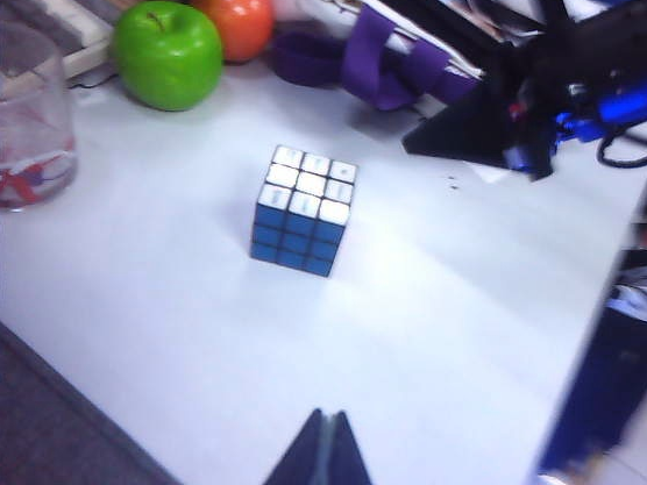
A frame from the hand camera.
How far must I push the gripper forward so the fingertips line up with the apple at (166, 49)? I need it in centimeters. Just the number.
31.8
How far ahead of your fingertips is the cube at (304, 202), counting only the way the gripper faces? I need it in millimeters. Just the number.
217
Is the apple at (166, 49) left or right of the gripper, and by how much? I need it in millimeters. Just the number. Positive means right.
-145
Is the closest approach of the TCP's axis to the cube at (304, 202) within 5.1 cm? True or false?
False.
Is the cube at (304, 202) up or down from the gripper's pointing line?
down
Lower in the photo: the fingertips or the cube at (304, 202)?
The fingertips.
